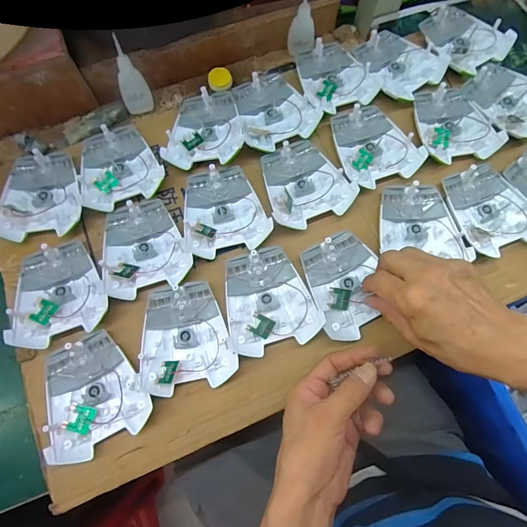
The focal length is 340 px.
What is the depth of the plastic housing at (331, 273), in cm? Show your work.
Edge pixels: (340, 232), (340, 341)
Actual size ≈ 12.0 cm
Apparent size = 341 - 232 = 109 px
Distance = focal length × actual size / apparent size = 340 × 12.0 / 109 = 37.4 cm
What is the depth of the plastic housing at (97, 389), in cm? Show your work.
Edge pixels: (92, 332), (92, 459)
Actual size ≈ 12.8 cm
Apparent size = 459 - 332 = 127 px
Distance = focal length × actual size / apparent size = 340 × 12.8 / 127 = 34.3 cm
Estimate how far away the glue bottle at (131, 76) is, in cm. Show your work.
Edge pixels: (112, 31), (145, 113)
Actual size ≈ 11.1 cm
Apparent size = √((145 - 112)² + (113 - 31)²) = 88 px
Distance = focal length × actual size / apparent size = 340 × 11.1 / 88 = 42.9 cm
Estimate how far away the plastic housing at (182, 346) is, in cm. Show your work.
Edge pixels: (169, 286), (168, 397)
Actual size ≈ 11.7 cm
Apparent size = √((169 - 168)² + (397 - 286)²) = 111 px
Distance = focal length × actual size / apparent size = 340 × 11.7 / 111 = 35.8 cm
